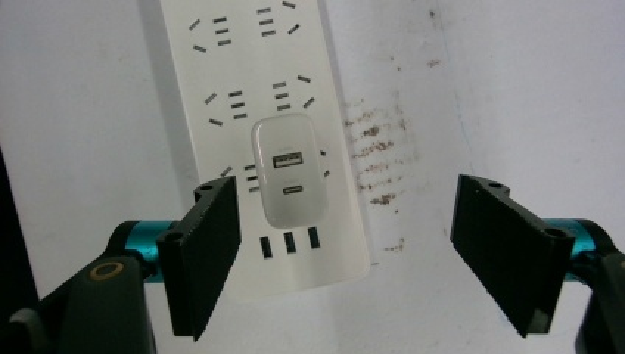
What distance is there between the charger located at column 289, row 171 and the spot at pixel column 367, row 235? A rough figure will do. Write numbers in words.
seven centimetres
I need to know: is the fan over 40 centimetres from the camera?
fan not visible
